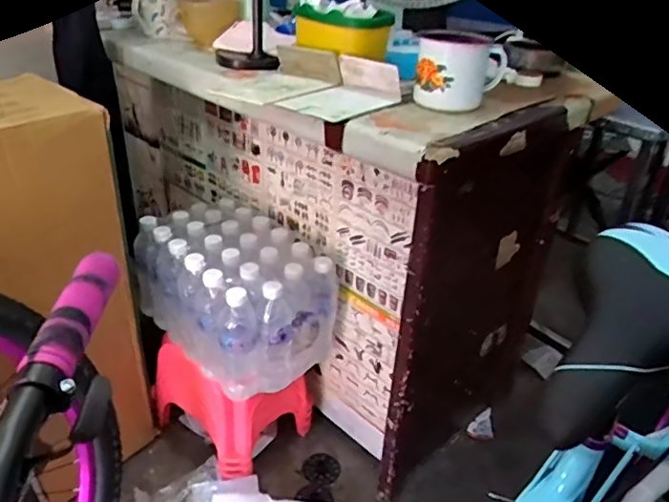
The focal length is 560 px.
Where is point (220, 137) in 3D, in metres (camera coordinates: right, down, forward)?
(-0.240, -0.239, 1.176)

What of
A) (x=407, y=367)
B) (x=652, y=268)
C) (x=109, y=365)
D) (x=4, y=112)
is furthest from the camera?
(x=109, y=365)

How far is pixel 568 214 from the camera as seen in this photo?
1.674 meters

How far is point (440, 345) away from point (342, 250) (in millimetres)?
285

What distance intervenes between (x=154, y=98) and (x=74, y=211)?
0.583 m

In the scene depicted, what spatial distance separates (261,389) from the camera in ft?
3.264

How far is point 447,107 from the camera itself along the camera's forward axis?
0.766 metres

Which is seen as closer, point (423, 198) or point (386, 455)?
point (423, 198)

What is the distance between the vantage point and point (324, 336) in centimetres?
105.2

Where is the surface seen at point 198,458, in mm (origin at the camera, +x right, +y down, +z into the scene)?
(-280, 429, 1150)

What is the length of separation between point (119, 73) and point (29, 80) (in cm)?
57.0

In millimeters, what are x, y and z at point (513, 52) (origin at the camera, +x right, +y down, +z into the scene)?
(306, -339, 949)

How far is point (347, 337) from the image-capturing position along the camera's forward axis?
1101mm

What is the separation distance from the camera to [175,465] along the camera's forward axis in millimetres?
1141

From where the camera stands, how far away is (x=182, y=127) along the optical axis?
4.207ft

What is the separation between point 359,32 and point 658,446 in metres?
0.708

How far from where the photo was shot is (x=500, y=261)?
3.490 feet

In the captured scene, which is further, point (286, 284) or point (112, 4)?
point (112, 4)

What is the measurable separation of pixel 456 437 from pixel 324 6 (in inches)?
36.98

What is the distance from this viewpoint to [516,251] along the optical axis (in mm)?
1054

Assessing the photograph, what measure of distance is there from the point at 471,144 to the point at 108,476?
2.417 feet

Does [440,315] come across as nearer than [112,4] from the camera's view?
Yes

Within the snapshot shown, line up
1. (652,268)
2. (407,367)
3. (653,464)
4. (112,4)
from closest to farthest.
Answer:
(652,268)
(653,464)
(407,367)
(112,4)
